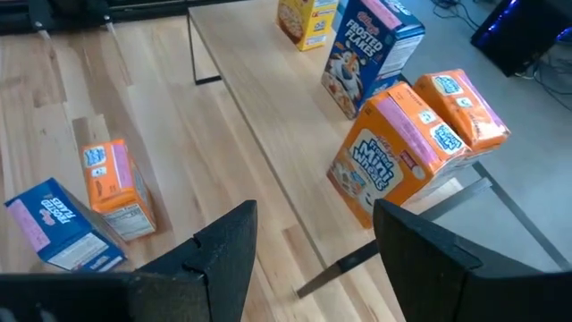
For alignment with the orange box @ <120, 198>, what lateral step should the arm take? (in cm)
Left 17.9 cm.
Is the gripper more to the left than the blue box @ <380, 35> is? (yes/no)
Yes.
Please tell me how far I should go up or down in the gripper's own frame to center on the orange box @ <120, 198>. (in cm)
Down 7.7 cm.
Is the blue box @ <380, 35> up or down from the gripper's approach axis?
Up.
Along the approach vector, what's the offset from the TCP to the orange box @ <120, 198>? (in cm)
Around 15.6 cm.
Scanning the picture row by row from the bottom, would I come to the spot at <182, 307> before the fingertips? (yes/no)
Yes.
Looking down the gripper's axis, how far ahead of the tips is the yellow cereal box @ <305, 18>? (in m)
Around 0.316 m.
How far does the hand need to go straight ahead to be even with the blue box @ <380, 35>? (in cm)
Around 20.1 cm.
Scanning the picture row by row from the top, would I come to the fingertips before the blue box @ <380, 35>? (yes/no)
No.
